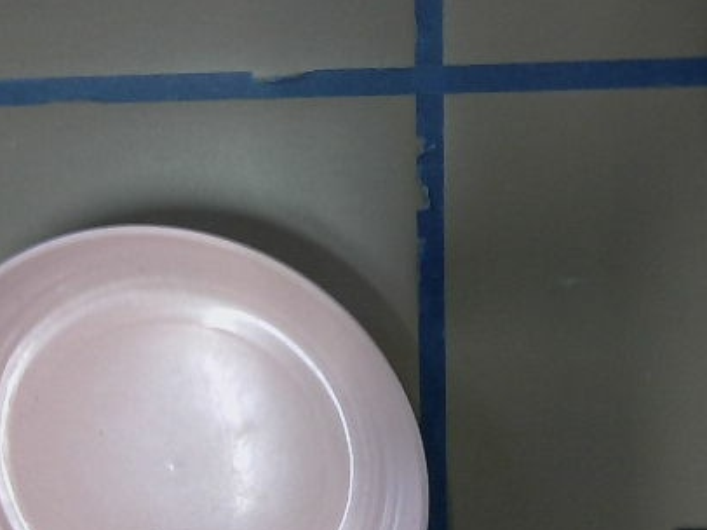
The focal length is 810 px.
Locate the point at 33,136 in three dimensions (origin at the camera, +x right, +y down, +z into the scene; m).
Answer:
(-0.121, -0.049, 0.309)

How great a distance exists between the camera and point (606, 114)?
28.4 cm

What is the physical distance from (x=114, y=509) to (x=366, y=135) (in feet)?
0.60

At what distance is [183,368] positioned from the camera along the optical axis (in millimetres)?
318

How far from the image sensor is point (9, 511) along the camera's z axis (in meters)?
0.33

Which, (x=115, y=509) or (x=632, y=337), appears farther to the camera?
(x=115, y=509)

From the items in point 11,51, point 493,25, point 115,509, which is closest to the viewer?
point 493,25

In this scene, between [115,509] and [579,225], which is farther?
[115,509]

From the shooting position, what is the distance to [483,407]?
1.015ft

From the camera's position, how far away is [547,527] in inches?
12.42

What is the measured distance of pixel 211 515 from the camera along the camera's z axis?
1.077 feet

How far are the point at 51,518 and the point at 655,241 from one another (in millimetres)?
263

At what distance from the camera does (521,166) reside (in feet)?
0.95

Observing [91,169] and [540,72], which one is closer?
[540,72]

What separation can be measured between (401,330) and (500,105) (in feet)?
0.30

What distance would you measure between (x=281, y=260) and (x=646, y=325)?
13.8cm

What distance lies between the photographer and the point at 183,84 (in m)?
0.30

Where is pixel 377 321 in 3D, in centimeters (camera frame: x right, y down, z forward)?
(0.9, 2.2, 30.8)

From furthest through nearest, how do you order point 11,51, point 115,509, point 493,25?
point 115,509 → point 11,51 → point 493,25

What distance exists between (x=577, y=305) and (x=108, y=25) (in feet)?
0.66

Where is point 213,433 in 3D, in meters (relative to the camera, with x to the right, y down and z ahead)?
(-0.056, 0.067, 0.321)

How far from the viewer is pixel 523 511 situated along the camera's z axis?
31.5cm

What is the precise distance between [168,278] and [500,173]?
13.0cm
